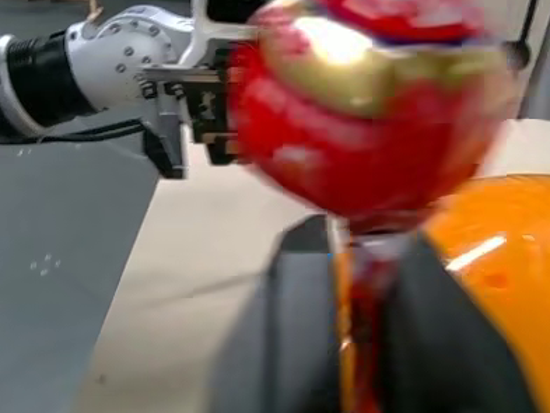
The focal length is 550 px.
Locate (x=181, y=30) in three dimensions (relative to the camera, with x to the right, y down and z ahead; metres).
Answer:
(-0.054, -0.103, 0.323)

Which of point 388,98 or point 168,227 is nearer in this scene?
point 388,98

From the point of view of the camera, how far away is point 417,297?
0.221 feet

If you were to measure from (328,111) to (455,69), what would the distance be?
15 millimetres

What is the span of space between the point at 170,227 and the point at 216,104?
150 millimetres

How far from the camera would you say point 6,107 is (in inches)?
13.96

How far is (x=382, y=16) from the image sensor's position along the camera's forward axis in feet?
0.198

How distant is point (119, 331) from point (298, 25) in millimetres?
306

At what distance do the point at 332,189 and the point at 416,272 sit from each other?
0.018 m

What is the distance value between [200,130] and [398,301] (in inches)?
9.57

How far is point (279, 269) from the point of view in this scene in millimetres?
74

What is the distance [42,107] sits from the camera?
0.356m

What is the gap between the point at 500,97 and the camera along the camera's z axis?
6.2cm

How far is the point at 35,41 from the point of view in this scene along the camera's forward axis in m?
0.353

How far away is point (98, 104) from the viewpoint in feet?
1.152

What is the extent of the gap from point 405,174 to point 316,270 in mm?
19

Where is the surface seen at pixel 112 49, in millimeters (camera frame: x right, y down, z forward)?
(-96, -93, 332)

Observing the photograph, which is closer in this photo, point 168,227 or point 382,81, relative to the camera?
point 382,81

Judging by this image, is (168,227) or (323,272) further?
(168,227)

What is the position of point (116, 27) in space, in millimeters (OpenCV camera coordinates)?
(-95, -108, 334)

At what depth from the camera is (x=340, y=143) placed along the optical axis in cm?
5.9
